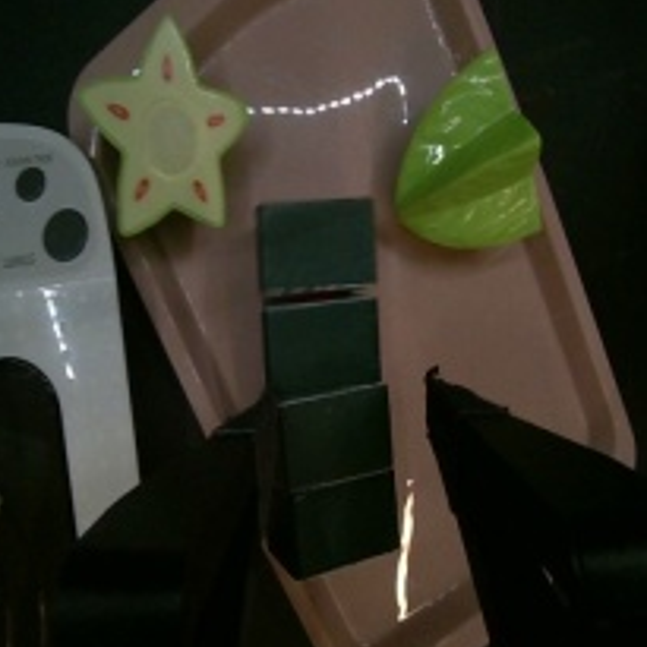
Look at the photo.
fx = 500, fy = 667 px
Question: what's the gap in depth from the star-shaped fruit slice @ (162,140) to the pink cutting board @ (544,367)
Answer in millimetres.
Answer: Approximately 53mm

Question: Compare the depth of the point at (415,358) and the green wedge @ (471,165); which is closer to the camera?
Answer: The green wedge @ (471,165)

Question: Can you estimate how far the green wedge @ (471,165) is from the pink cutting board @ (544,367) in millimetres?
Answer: Approximately 82mm

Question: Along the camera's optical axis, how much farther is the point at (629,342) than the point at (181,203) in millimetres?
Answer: Approximately 58mm

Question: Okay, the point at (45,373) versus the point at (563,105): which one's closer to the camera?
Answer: The point at (45,373)

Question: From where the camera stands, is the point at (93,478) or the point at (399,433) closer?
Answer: The point at (93,478)

